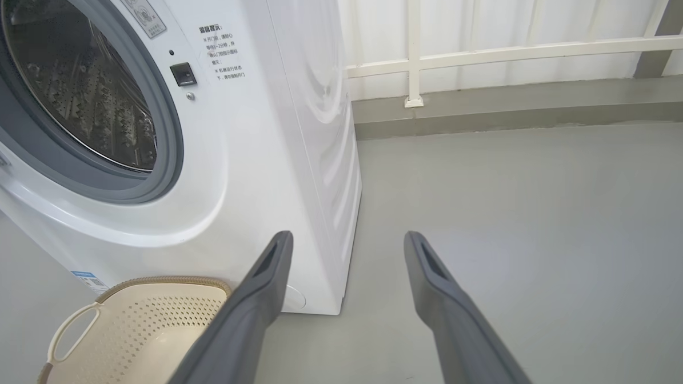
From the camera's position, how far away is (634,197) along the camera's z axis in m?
0.629

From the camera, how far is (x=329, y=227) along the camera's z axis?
0.458 metres

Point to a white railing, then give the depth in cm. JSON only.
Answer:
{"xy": [488, 51], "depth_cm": 95.9}

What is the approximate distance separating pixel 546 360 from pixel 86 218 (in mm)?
760

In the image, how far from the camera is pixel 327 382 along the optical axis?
0.434 meters

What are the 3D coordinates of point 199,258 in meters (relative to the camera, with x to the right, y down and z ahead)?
(-0.228, 0.107, 0.449)

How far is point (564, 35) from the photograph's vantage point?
0.895 m

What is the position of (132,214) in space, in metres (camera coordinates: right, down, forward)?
(-0.330, 0.036, 0.436)

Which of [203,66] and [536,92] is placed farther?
[536,92]

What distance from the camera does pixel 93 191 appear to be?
414mm

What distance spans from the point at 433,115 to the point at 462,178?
1.026 ft

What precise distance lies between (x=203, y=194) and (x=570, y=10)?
1162 millimetres

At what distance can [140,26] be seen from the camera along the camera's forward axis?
0.258 metres

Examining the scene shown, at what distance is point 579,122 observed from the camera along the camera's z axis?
0.917 meters

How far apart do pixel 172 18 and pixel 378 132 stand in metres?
0.877

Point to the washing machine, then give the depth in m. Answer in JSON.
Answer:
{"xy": [294, 131], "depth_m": 0.319}

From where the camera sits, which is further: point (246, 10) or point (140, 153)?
point (140, 153)

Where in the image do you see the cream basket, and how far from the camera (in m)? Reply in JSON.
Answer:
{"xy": [139, 325], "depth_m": 0.522}

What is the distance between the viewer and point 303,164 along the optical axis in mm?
346

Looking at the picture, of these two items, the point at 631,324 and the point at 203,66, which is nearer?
the point at 203,66
